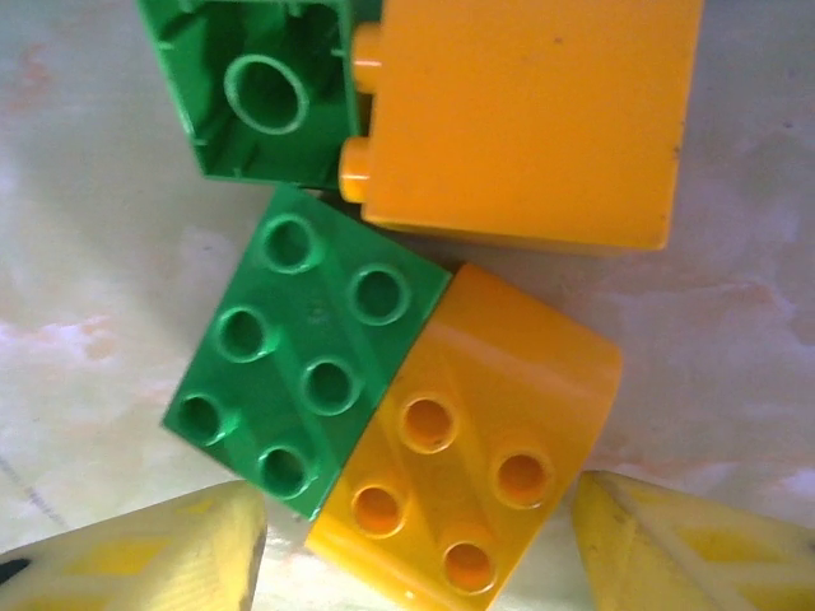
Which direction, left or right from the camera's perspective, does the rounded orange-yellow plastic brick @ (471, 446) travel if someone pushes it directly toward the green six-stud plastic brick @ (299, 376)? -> Left
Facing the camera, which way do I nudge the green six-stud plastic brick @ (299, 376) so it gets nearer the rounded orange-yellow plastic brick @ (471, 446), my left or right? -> Left
